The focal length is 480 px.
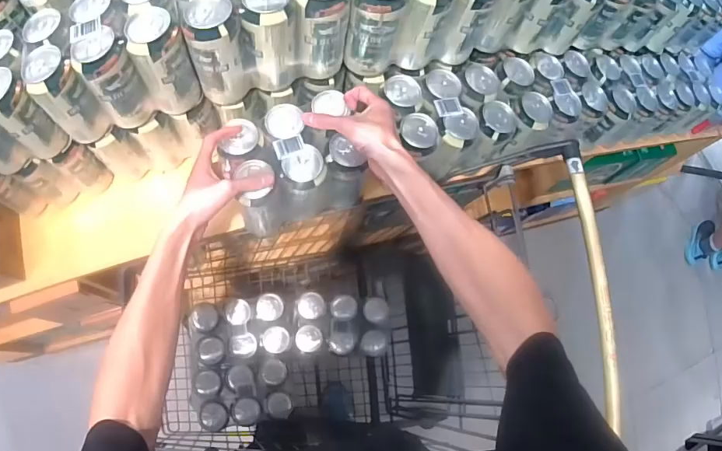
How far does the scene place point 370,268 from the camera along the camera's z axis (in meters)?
1.119

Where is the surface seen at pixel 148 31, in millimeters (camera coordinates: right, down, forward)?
(-219, -220, 453)

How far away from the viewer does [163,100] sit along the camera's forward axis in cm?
56.5

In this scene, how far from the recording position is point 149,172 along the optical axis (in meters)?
0.725

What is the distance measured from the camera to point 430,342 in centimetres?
86.1

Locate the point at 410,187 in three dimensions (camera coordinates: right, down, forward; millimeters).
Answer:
(53, -41, 515)

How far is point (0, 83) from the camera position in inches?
16.22

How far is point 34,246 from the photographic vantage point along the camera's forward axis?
67.2 centimetres

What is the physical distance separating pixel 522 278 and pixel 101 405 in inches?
16.23

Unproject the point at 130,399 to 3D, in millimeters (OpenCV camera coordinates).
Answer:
(-209, 156, 377)

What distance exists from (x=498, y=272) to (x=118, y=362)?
37.1 cm

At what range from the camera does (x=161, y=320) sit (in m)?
0.439

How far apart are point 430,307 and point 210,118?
504mm

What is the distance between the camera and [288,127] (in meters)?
0.619

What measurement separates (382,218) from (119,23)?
2.013 ft

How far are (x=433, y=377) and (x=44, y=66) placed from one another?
0.797m

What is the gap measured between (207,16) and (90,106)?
0.616 feet

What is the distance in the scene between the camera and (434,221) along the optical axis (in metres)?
0.494
